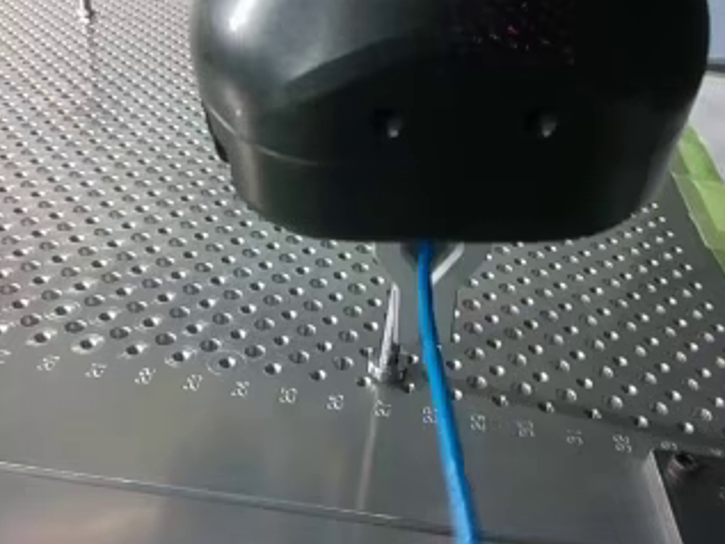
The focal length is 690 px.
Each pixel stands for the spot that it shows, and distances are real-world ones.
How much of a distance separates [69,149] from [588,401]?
0.354m

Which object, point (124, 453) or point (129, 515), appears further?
point (124, 453)

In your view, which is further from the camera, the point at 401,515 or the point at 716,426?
the point at 716,426

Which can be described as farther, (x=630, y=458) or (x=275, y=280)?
(x=275, y=280)

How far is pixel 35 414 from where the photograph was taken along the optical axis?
26.6 centimetres

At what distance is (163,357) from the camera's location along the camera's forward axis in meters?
0.299

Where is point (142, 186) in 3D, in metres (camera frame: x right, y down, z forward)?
(-0.135, -0.052, 0.431)

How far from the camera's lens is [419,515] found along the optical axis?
24.4cm

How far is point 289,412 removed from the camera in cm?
28.0

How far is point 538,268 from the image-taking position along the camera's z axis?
0.394 meters

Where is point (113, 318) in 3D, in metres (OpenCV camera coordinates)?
(-0.113, 0.021, 0.318)

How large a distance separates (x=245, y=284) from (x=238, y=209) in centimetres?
7.9

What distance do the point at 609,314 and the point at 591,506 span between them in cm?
13.3

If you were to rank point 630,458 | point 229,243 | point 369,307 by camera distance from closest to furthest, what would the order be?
point 630,458
point 369,307
point 229,243

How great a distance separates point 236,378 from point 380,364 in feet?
0.203

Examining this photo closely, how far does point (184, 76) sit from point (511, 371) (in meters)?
0.413

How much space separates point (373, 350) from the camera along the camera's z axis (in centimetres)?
31.8

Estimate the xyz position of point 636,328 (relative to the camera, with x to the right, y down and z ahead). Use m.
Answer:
(0.141, 0.029, 0.355)

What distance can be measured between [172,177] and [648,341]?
295 millimetres

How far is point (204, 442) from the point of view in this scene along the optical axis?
0.262m

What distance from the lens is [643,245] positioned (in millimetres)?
431

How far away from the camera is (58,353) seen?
0.970 ft

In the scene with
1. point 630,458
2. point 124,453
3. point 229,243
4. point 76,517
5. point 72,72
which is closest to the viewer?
point 76,517
